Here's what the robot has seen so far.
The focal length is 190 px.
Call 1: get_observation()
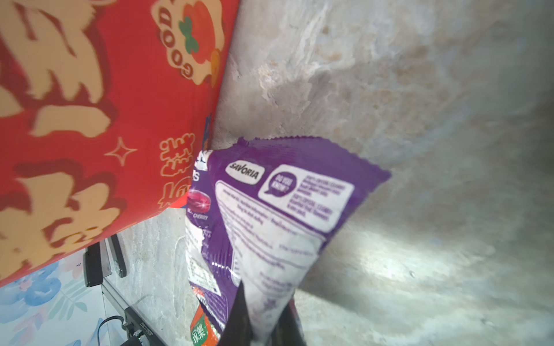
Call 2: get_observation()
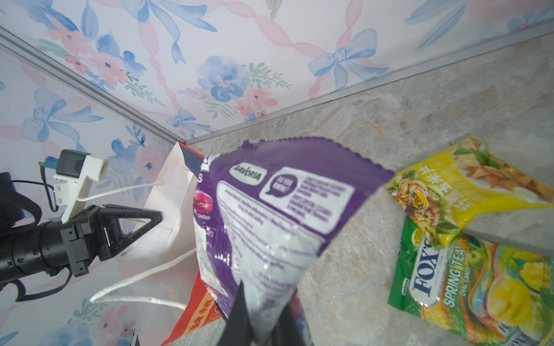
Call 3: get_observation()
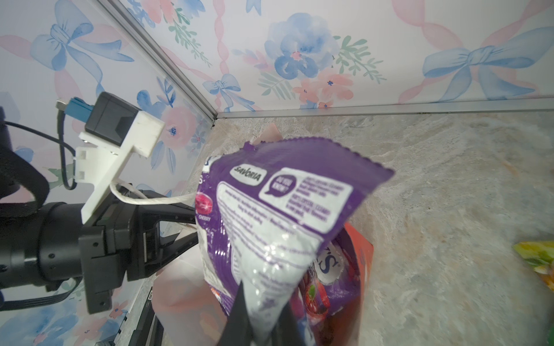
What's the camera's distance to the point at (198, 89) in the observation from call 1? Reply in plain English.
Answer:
The depth is 5.3 inches.
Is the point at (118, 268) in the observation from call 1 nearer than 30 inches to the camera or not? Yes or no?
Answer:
Yes
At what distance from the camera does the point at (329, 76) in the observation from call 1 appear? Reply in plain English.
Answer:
4.9 inches, roughly.
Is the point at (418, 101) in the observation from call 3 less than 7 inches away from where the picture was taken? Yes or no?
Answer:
No
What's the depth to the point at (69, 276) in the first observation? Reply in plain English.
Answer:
I'd estimate 20.5 inches.
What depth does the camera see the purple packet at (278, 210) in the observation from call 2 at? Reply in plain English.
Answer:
The camera is 2.5 inches from the purple packet at (278, 210) in the observation from call 2.
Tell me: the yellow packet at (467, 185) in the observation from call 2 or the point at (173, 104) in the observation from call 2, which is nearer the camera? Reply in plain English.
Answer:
It's the yellow packet at (467, 185) in the observation from call 2.
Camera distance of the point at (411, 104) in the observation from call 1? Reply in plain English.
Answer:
That's 4.0 inches.
